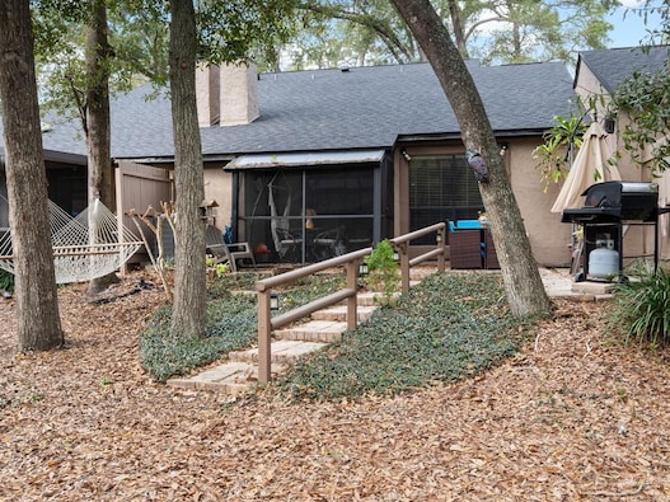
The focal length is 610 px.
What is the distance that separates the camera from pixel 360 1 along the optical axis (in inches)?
753

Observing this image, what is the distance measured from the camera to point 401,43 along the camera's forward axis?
19828 millimetres

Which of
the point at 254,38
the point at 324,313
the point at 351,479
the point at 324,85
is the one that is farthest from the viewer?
the point at 324,85

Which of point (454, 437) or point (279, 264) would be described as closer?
point (454, 437)

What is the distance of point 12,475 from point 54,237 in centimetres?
620

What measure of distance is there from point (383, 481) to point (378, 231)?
6446mm

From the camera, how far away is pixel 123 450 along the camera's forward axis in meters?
3.75

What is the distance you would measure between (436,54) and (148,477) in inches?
166

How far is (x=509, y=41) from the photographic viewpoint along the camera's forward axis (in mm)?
20800

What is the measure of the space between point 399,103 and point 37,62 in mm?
6461

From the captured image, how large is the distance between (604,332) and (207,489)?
3.30 m

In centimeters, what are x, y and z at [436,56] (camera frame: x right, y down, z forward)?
(93, -177, 556)

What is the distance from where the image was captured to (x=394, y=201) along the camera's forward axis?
33.8 feet

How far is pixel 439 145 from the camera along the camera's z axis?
33.4 feet

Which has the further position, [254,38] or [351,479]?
[254,38]

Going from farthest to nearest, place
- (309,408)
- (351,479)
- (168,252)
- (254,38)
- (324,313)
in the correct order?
(168,252), (254,38), (324,313), (309,408), (351,479)

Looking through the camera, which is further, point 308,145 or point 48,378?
point 308,145

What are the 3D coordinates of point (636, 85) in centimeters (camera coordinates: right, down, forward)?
(232, -127, 467)

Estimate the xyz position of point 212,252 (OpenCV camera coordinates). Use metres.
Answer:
(-1.87, 0.02, 9.44)

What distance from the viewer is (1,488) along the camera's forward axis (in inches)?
131

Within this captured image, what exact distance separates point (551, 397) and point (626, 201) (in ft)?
8.42

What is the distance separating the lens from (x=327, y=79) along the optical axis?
14.2 m

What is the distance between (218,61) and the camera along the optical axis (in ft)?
25.0
